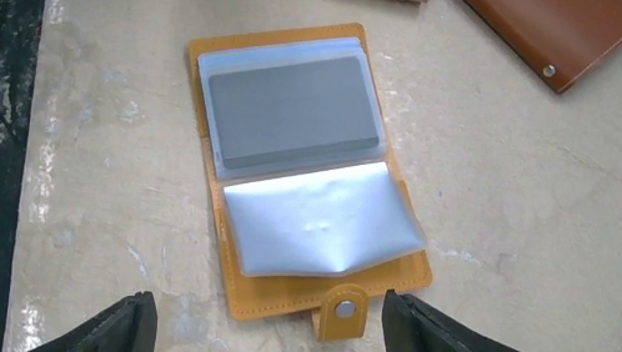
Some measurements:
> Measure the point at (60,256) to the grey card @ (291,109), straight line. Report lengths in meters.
0.142 metres
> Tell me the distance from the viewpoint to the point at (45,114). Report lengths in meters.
0.286 metres
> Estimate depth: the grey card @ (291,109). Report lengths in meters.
0.295 metres
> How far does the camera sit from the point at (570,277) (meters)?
0.306 metres
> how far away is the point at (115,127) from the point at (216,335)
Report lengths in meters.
0.124 metres
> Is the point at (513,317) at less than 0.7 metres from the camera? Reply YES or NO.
YES
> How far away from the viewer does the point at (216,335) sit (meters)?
0.265 metres
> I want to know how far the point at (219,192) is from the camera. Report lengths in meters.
0.283 metres
